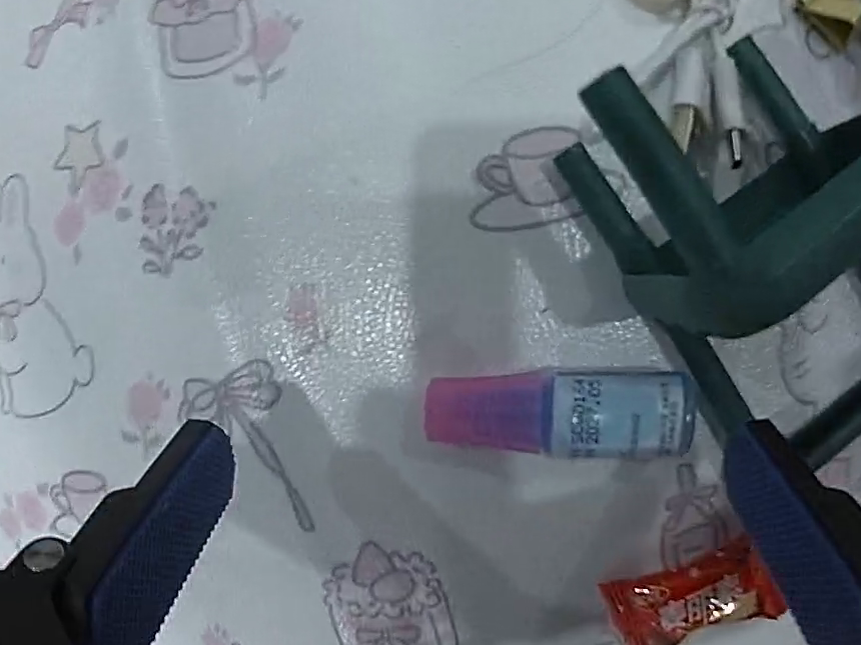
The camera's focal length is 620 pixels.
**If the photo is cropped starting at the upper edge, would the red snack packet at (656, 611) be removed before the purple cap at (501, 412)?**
no

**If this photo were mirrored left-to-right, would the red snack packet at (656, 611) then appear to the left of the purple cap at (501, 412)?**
yes

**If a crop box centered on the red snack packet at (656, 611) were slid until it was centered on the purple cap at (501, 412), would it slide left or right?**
left

